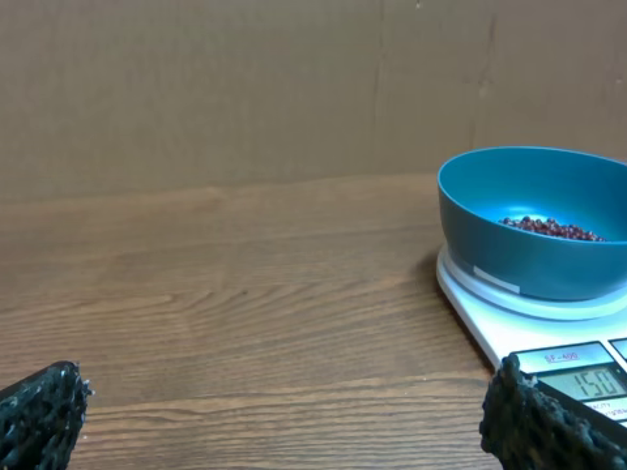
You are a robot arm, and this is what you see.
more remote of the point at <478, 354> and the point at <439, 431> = point at <478, 354>
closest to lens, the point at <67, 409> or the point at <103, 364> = point at <67, 409>
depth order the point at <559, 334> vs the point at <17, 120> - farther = point at <17, 120>
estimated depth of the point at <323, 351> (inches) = 12.9
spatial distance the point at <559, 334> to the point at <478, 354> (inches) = 2.2
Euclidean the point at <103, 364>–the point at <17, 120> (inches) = 15.8
